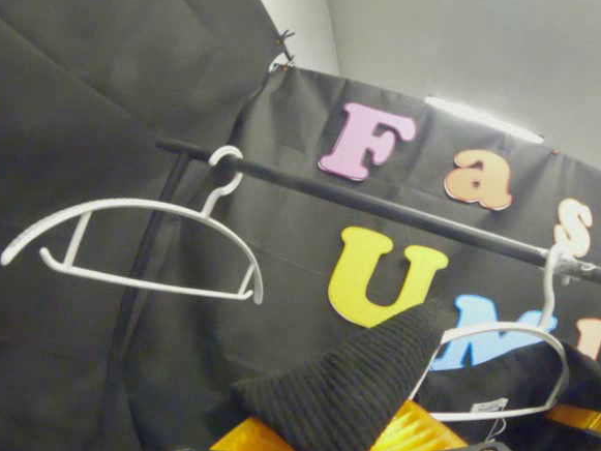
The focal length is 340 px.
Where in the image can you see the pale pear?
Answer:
I can't tell, because I don't see any pale pear.
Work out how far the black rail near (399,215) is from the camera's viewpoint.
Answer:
The depth at the black rail near (399,215) is 31.7 centimeters.
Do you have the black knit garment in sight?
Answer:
yes
